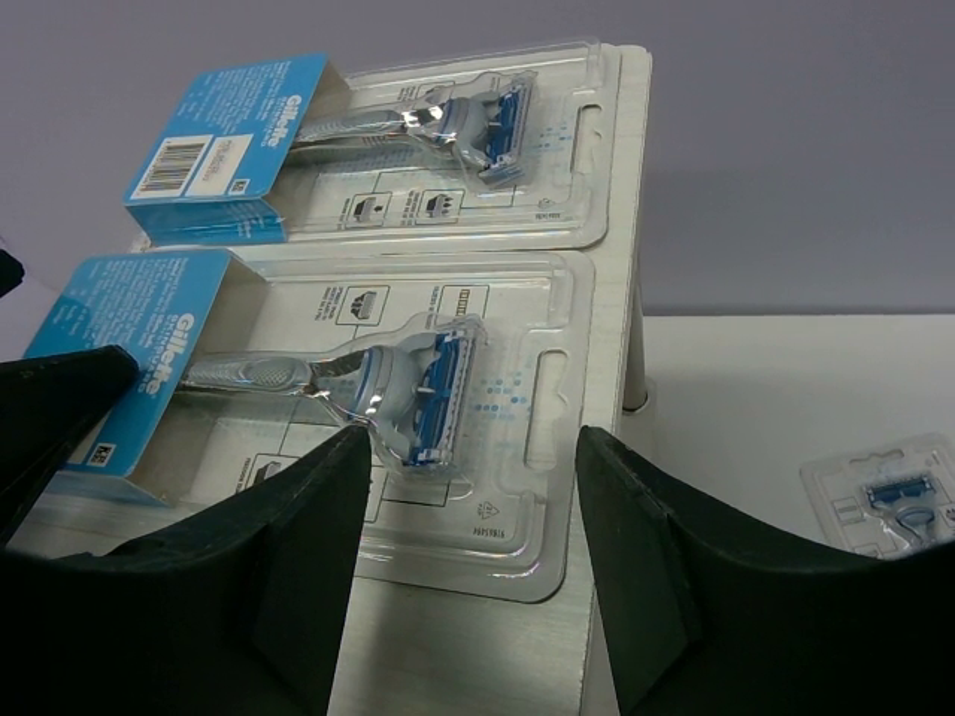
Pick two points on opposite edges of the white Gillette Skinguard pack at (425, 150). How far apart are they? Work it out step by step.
True span ≈ 18.2 cm
Edges: (148, 159), (611, 144)
Span in the image = √((611 − 148)² + (159 − 144)²) = 463 px
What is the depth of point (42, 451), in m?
0.158
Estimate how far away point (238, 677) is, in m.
0.072
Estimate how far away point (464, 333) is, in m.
0.169
